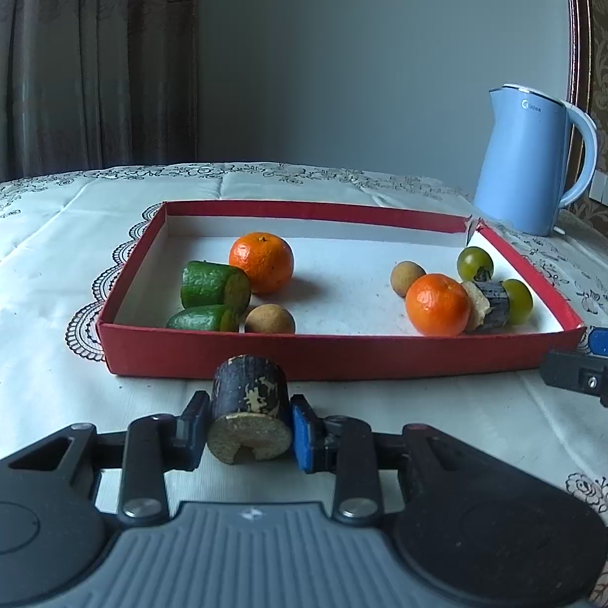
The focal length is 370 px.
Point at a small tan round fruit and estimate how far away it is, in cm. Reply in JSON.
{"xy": [265, 319], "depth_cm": 19.2}
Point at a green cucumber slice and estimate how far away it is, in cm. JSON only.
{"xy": [208, 284], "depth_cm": 21.1}
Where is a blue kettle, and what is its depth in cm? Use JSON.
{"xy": [520, 188], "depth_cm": 42.6}
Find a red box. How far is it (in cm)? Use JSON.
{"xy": [348, 235], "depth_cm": 33.3}
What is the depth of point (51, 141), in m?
0.690
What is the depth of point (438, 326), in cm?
20.7
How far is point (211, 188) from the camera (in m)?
0.470
